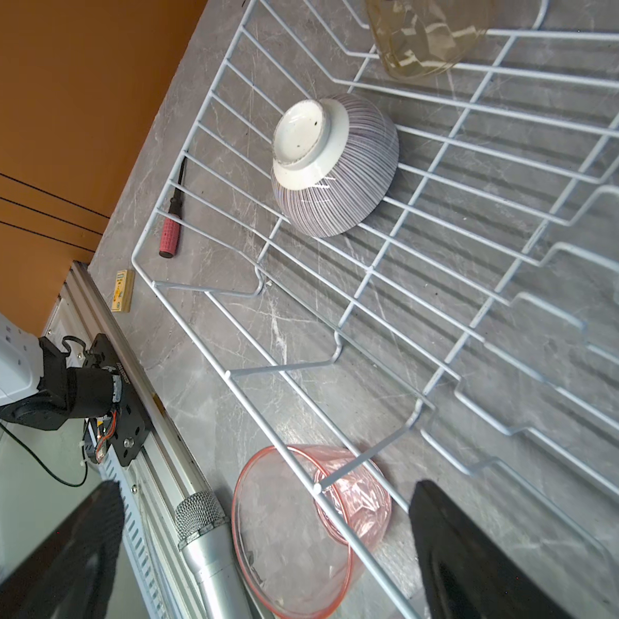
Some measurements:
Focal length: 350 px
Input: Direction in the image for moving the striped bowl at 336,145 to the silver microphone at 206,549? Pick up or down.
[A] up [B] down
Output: B
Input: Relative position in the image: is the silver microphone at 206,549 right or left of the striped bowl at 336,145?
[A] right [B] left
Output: B
